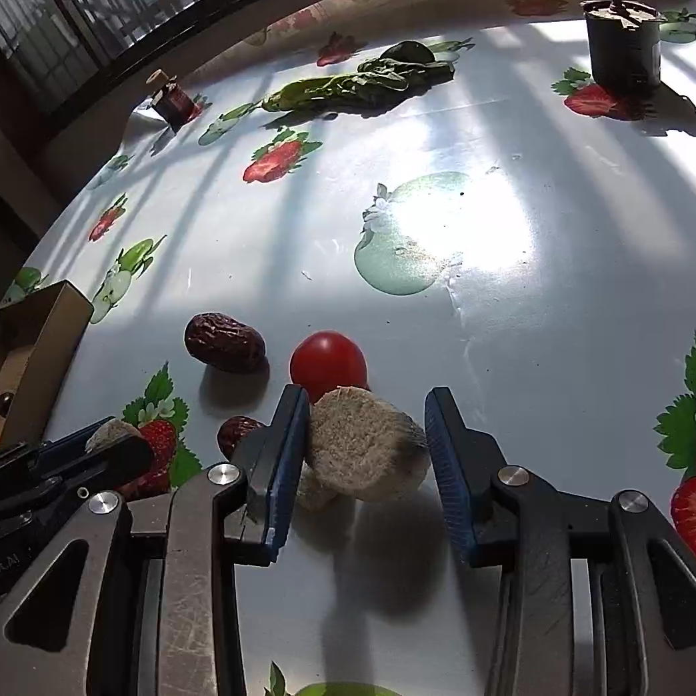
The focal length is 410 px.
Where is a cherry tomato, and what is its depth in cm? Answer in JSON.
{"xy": [327, 360], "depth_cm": 15.1}
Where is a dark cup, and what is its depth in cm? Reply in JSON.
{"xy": [627, 50], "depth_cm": 20.0}
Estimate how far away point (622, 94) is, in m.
0.224
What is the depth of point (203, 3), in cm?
109.4
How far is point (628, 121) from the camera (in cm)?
20.6
